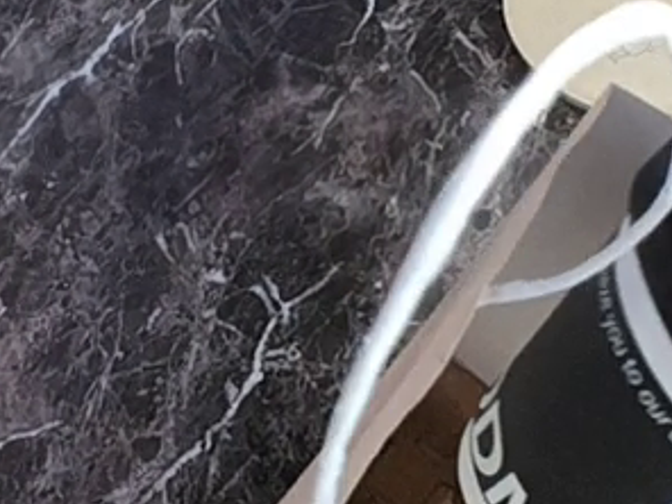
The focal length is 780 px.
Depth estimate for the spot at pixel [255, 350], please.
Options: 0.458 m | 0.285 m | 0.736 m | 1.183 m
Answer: 0.458 m
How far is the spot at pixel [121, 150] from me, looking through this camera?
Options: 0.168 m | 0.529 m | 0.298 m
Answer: 0.529 m
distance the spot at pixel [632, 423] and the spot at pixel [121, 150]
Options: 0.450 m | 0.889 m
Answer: 0.450 m
